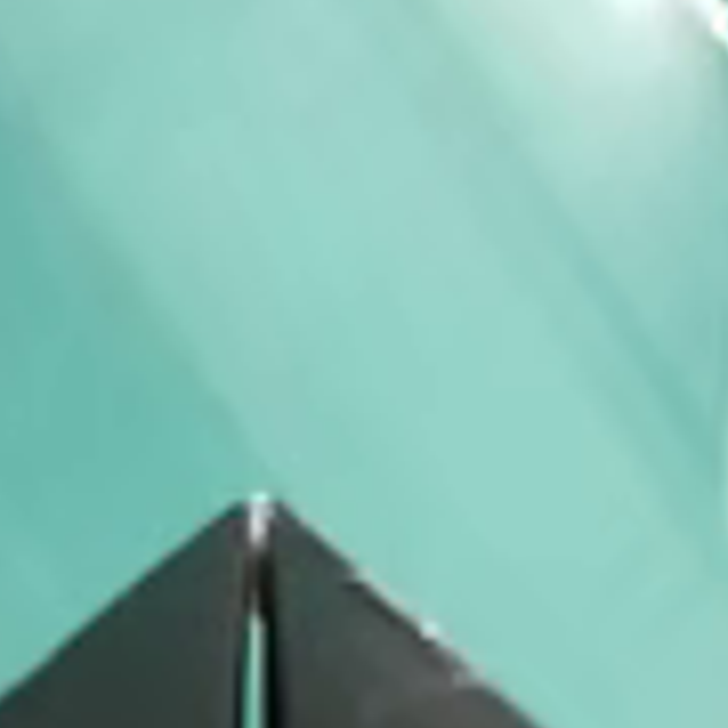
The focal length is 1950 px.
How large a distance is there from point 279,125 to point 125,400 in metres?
0.081

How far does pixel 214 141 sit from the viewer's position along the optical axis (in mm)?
475

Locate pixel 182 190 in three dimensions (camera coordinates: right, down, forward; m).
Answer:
(-0.044, -0.042, 0.469)

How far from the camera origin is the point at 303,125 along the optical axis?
0.486 meters

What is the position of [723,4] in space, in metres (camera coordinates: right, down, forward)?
(0.101, -0.101, 0.546)

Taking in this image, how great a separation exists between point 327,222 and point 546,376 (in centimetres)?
7.2

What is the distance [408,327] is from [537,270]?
4.1 cm

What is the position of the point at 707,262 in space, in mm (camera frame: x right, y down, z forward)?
(93, -28, 535)

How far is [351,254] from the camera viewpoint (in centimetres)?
48.8

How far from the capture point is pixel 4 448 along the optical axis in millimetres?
443

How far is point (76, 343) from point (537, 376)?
12.5cm

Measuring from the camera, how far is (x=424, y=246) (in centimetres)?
49.8

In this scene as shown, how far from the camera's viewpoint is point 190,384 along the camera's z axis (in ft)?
1.525

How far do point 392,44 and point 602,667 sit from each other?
16.9cm

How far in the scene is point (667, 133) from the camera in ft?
1.748

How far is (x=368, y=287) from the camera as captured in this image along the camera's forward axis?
0.489 m

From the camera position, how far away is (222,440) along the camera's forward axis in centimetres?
46.7

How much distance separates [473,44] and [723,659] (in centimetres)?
17.6
